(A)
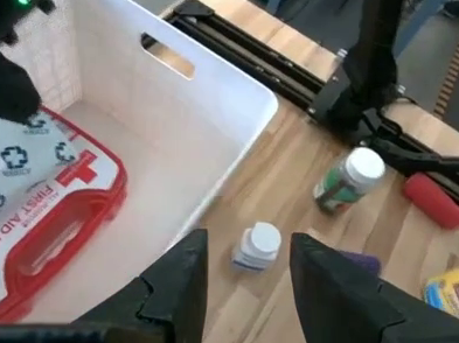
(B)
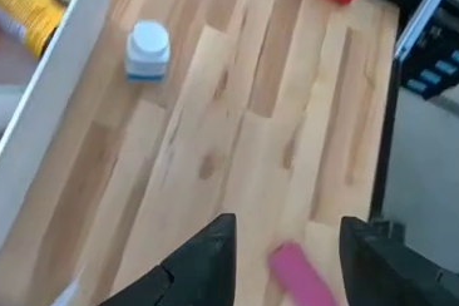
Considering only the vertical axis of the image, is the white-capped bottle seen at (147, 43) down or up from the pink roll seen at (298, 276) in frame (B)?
up
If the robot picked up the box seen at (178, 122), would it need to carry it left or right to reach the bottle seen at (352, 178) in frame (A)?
right
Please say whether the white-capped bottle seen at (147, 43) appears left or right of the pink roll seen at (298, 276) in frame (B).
left
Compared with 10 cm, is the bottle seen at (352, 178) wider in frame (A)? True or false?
false
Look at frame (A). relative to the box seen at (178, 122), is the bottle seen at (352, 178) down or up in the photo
down
